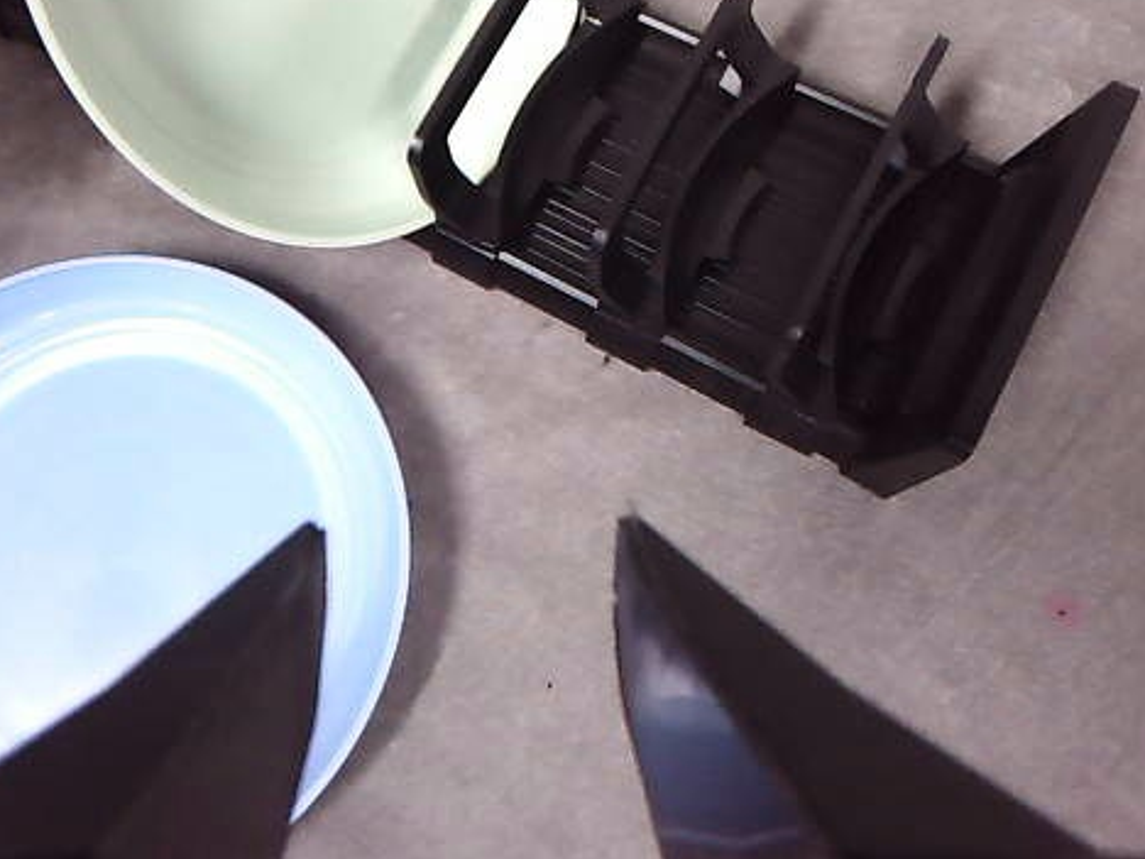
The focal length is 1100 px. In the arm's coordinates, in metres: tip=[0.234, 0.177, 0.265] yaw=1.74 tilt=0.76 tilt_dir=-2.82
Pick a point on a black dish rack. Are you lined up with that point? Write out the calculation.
Black dish rack: at (791, 248)
Where the gripper would land if it went straight down: (566, 669)
Offset right in the image ≈ 0.080 m
Offset up in the image ≈ 0.135 m
Image right, in the arm's axes = (cos(yaw), sin(yaw)) = (cos(1.74), sin(1.74)) = (-0.168, 0.986)
Image up, in the arm's axes = (-sin(yaw), cos(yaw)) = (-0.986, -0.168)
Move = offset right * image right + offset up * image up = 0.080 * (-0.168, 0.986) + 0.135 * (-0.986, -0.168) = (-0.147, 0.056) m
Goal = tip + move = (0.234, 0.177) + (-0.147, 0.056) = (0.087, 0.233) m
Distance to move = sqrt((-0.147)^2 + 0.056^2) = 0.157 m
Lined up (within 0.02 m)? 0.157 >= 0.02, so no
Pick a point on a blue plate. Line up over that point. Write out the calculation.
Blue plate: at (89, 444)
Where the gripper would land if it went straight down: (566, 669)
Offset right in the image ≈ -0.158 m
Offset up in the image ≈ 0.071 m
Image right, in the arm's axes = (cos(yaw), sin(yaw)) = (cos(1.74), sin(1.74)) = (-0.168, 0.986)
Image up, in the arm's axes = (-sin(yaw), cos(yaw)) = (-0.986, -0.168)
Move = offset right * image right + offset up * image up = -0.158 * (-0.168, 0.986) + 0.071 * (-0.986, -0.168) = (-0.043, -0.168) m
Goal = tip + move = (0.234, 0.177) + (-0.043, -0.168) = (0.191, 0.009) m
Distance to move = sqrt((-0.043)^2 + (-0.168)^2) = 0.173 m
Already lined up (within 0.02 m)? 0.173 >= 0.02, so no
